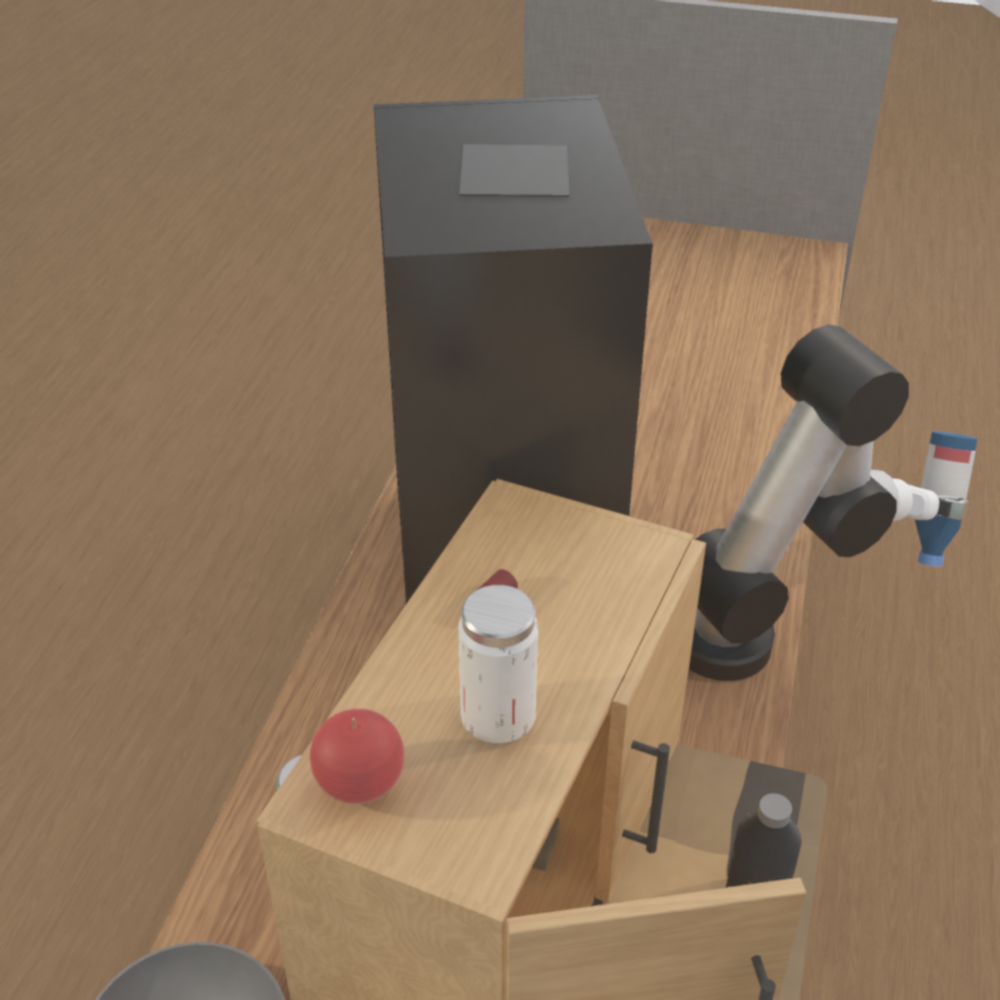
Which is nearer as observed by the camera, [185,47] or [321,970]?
[321,970]

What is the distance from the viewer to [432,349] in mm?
1297

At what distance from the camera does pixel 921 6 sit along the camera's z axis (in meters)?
4.910

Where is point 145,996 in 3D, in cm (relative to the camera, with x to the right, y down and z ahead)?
(-33.3, 46.7, 126.2)

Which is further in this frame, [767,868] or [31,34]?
[31,34]

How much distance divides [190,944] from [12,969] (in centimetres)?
87.9

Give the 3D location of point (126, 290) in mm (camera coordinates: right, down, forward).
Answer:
(-952, -534, 3421)

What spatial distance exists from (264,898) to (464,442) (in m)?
0.506

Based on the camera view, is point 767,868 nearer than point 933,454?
Yes

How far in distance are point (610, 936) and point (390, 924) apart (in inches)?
7.11

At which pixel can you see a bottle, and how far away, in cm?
[765,844], 126.6 cm

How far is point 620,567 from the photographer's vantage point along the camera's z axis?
1.291 metres

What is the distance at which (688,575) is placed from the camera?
1283 mm

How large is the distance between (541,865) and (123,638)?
135.5 centimetres

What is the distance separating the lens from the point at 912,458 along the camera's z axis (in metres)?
2.909

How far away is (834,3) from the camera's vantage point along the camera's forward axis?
16.178 feet

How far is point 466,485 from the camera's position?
1413 millimetres

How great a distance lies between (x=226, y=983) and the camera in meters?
1.273
